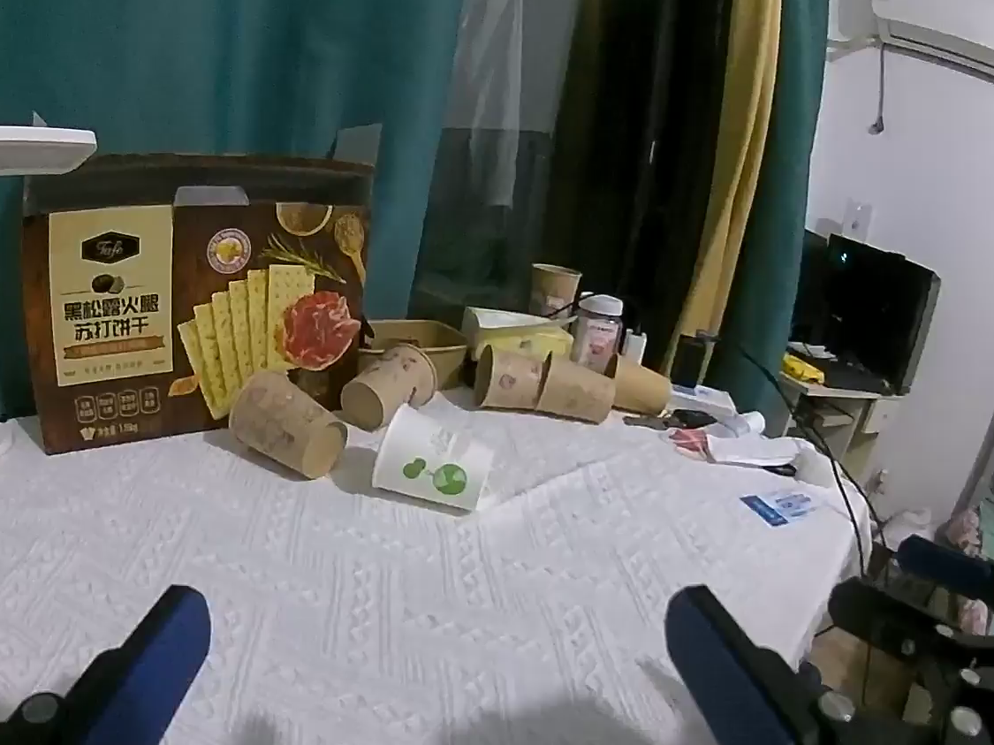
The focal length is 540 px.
With the gripper fingers opening to 3.6 cm, is the brown paper cup too wide to fit between them? yes
Which way does the green printed design have to go in the picture to reach the yellow tissue pack? Up or down? up
In image coordinates, is the green printed design located right or left of the brown paper cup? right
Relative to the yellow tissue pack at (518, 336), where is the brown paper cup at (285, 424) along the camera's left/right, up/down and forward/back axes? left by 22.3 cm, down by 11.2 cm, back by 22.4 cm
Which way does the green printed design need to move relative to the camera to reach the yellow tissue pack, farther or closer? farther
